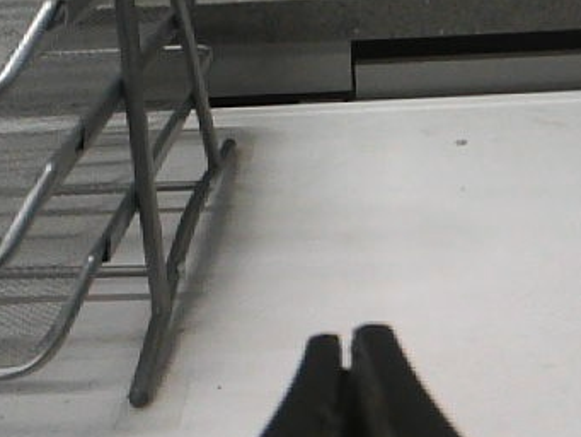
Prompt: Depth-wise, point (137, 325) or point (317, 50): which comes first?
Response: point (137, 325)

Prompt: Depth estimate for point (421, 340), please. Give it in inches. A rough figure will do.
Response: 17 inches

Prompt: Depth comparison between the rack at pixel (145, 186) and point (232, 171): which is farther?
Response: point (232, 171)

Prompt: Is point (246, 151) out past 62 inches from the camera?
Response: no

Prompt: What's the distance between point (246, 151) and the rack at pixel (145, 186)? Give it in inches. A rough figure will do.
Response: 8 inches

